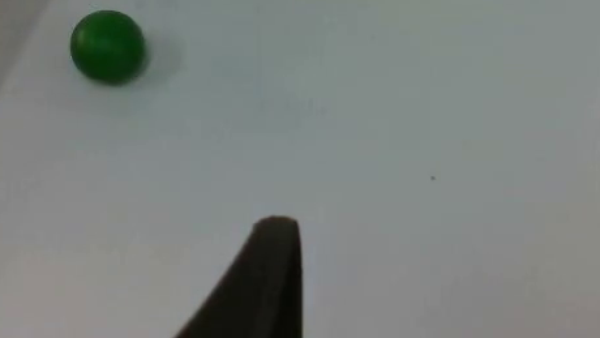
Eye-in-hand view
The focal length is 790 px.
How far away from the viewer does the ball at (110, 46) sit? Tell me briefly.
The ball at (110, 46) is at a depth of 0.475 m.
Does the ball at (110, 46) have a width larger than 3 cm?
Yes.
